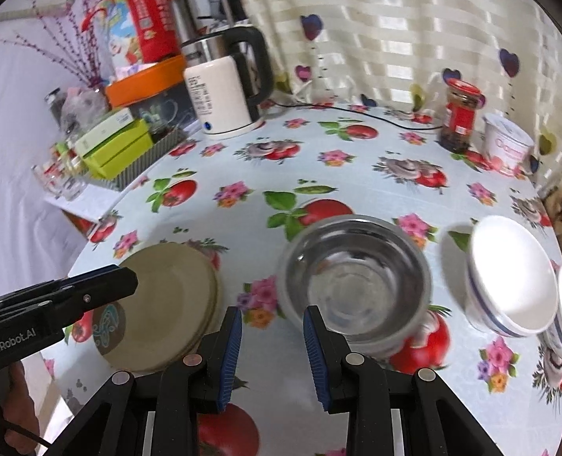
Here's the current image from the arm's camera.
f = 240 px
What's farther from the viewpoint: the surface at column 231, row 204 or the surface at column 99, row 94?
The surface at column 99, row 94
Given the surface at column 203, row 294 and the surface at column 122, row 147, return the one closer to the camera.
The surface at column 203, row 294
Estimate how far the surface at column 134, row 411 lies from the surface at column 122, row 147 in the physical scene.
0.557 meters
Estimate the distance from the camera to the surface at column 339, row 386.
0.065 meters
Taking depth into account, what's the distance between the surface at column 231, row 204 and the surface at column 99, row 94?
0.704 meters
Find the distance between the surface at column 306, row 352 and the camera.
0.182 meters
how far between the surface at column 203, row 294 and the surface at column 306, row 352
0.104 meters
